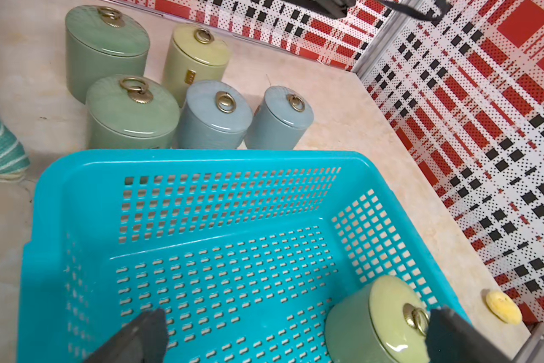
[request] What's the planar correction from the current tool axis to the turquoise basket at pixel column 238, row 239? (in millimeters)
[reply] Shift 68 mm left and 145 mm down.
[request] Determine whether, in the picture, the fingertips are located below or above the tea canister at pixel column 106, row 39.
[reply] In the picture, the fingertips are below the tea canister at pixel column 106, row 39.
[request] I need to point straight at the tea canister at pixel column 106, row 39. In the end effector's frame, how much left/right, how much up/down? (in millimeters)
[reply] Go 202 mm left and 62 mm up.
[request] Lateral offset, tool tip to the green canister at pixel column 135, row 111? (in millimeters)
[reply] 150 mm left, roughly.
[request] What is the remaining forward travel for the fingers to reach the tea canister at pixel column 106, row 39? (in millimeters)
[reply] Still 266 mm.
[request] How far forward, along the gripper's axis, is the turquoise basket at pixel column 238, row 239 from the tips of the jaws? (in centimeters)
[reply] 20.7 cm in the pointing direction.
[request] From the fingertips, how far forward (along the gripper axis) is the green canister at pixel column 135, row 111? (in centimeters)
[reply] 19.6 cm or so.
